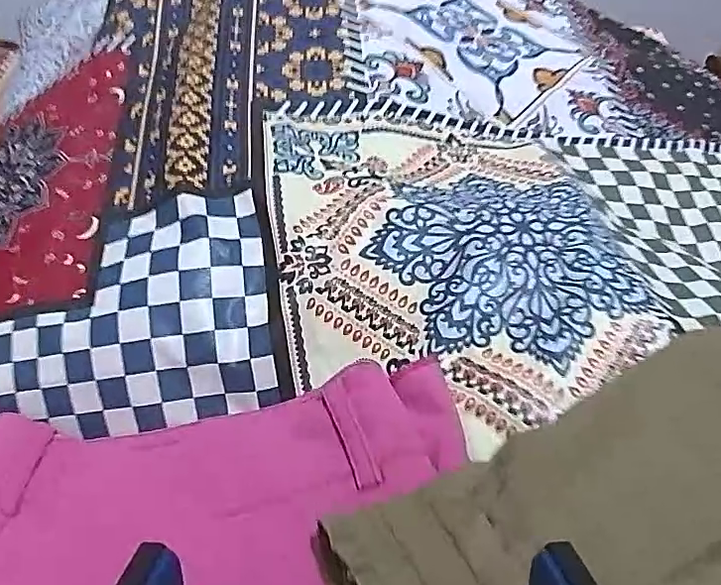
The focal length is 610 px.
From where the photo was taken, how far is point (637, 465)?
182 mm

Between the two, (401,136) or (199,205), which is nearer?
(199,205)

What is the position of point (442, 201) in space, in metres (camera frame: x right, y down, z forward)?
(0.039, -0.044, 0.287)

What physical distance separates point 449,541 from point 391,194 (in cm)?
16.9

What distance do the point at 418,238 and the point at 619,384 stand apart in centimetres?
11.0

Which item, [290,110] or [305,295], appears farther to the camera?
[290,110]

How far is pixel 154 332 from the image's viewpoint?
0.261 m

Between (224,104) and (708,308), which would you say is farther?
(224,104)

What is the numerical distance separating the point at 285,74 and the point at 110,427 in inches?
9.19

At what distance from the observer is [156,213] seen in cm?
29.4

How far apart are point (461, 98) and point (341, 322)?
202mm

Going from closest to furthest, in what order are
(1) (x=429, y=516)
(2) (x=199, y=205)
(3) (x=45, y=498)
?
(1) (x=429, y=516) < (3) (x=45, y=498) < (2) (x=199, y=205)

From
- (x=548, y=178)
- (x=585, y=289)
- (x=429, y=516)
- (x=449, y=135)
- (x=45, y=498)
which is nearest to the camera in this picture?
(x=429, y=516)

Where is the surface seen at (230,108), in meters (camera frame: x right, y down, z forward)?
(-0.074, -0.108, 0.337)

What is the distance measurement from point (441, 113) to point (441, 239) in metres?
0.133

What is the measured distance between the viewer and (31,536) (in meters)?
0.198

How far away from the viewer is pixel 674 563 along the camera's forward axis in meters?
0.150

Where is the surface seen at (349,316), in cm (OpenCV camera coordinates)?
(-0.5, 1.1, 26.9)

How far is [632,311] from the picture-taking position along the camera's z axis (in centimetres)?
24.5

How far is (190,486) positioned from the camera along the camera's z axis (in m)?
0.232

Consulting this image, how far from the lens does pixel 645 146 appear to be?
0.394m

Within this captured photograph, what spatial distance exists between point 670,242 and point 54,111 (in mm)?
396

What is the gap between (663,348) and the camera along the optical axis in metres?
0.228
